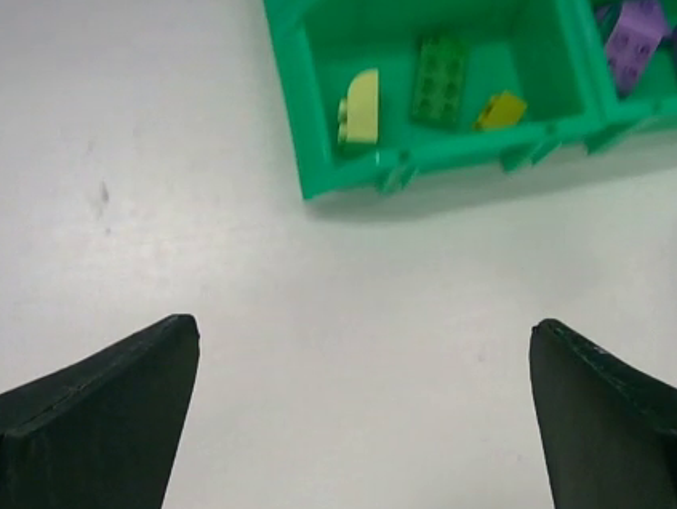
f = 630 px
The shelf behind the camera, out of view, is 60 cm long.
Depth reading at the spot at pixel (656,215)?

43.4 centimetres

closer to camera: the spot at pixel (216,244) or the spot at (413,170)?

the spot at (413,170)

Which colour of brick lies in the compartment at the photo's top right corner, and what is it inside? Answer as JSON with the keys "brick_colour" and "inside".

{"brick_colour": "purple", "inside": "green tray"}

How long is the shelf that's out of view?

The shelf is 60 cm long.

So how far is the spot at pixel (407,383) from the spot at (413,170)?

13.9 centimetres

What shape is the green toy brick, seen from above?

Rectangular

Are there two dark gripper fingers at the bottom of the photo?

Yes, a dark gripper finger shows at each bottom corner.

